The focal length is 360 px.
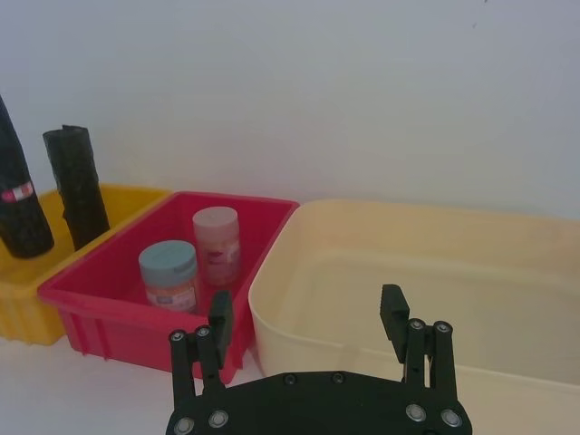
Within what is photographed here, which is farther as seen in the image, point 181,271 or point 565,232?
point 565,232

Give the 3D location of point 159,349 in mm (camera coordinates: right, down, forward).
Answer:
(-109, 110, 296)

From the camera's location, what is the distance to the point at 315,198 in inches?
20.89

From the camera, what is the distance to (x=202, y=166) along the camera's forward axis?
0.554 m

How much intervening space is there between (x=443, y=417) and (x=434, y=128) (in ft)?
1.349

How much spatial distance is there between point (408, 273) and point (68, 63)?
0.578m

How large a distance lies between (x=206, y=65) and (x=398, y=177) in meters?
0.303

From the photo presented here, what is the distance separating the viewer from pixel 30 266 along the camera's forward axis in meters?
0.450

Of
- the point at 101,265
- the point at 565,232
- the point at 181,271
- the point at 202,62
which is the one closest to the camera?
the point at 181,271

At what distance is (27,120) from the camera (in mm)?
600

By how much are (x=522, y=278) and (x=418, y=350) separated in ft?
1.211

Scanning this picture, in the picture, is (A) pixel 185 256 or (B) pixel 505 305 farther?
(B) pixel 505 305

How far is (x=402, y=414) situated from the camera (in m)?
0.099

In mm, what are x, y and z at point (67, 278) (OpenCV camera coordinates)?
(-202, 56, 322)

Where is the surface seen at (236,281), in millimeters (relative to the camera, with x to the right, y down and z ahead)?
(-63, 76, 421)

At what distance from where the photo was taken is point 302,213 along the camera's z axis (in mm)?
438

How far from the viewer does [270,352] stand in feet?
0.847

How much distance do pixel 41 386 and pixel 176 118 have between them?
375 mm

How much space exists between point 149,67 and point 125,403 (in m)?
0.434

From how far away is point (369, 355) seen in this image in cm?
21.8

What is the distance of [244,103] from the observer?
0.497 m

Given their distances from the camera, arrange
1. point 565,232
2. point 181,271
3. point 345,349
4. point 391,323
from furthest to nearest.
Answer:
1. point 565,232
2. point 181,271
3. point 345,349
4. point 391,323

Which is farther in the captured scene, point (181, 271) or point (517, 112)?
point (517, 112)
